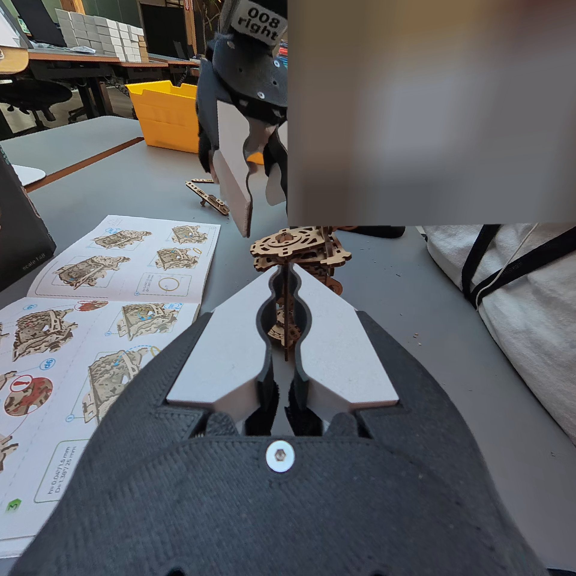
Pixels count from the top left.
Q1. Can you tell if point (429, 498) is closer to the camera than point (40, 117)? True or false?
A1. True.

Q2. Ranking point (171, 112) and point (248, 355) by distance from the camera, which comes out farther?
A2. point (171, 112)

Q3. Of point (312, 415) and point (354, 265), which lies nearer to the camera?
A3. point (312, 415)

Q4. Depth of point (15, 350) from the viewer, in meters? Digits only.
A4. 0.161

